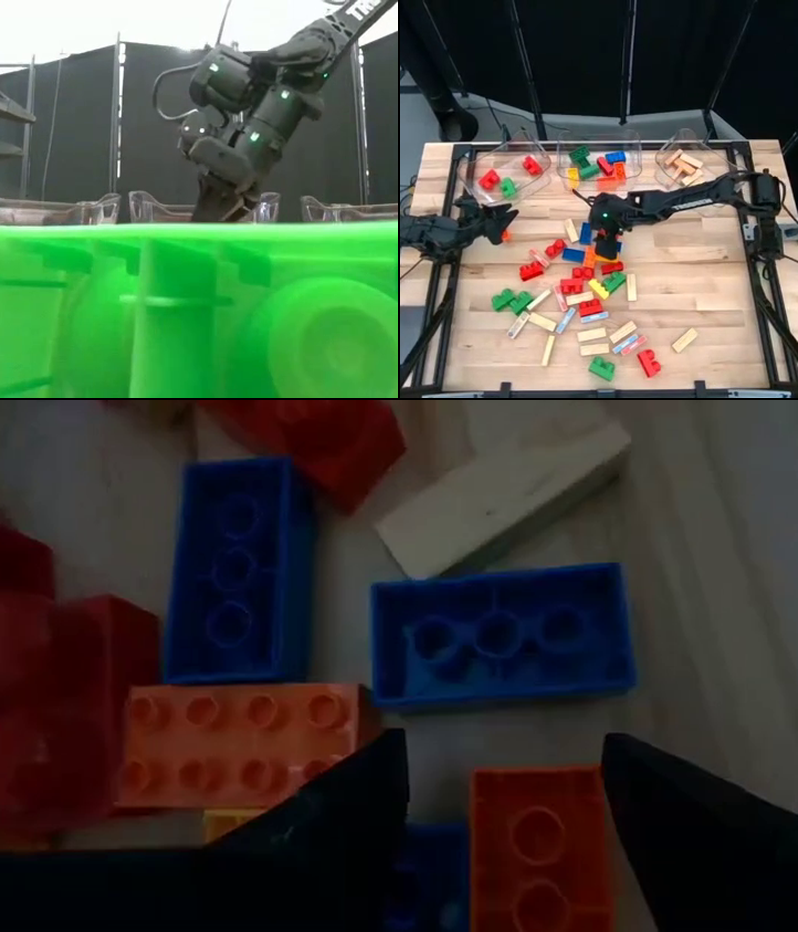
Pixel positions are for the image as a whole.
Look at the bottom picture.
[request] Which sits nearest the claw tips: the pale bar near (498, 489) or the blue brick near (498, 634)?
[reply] the blue brick
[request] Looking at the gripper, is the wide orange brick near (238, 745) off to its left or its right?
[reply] left
